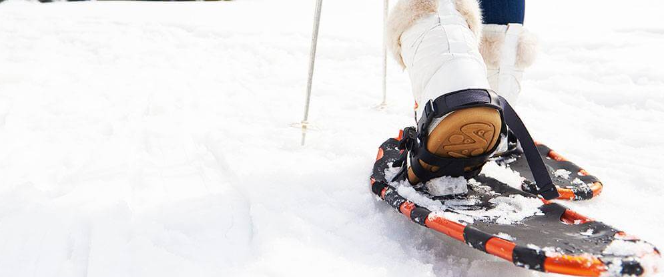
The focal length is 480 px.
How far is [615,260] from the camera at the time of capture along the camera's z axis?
0.79m

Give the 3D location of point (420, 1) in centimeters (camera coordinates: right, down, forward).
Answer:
(23, -36, 129)

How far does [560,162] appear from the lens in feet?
5.23

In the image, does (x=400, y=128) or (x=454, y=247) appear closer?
(x=454, y=247)

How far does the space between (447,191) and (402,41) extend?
433mm

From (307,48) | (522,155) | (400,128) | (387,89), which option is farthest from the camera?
(307,48)

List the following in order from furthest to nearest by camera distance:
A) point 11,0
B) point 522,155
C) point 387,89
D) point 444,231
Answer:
point 11,0 > point 387,89 > point 522,155 > point 444,231

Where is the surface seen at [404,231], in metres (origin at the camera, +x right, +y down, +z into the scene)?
(0.17, 0.23, 1.19)

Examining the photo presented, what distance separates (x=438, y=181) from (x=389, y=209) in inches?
5.9

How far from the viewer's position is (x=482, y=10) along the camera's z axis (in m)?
1.58

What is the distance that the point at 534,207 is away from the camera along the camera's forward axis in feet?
3.94

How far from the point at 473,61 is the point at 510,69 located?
439 mm

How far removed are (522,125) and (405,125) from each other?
1.07 meters

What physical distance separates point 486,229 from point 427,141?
9.6 inches

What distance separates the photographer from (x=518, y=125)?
114 cm

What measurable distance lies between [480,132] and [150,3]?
5.50m

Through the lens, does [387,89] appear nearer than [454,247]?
No

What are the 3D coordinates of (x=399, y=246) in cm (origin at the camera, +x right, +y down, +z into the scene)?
(15, 24, 110)

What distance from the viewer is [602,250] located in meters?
0.87

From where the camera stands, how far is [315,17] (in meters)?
1.83

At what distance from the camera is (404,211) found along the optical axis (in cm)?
113

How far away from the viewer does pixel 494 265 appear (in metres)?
1.02

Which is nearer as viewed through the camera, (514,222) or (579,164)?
(514,222)
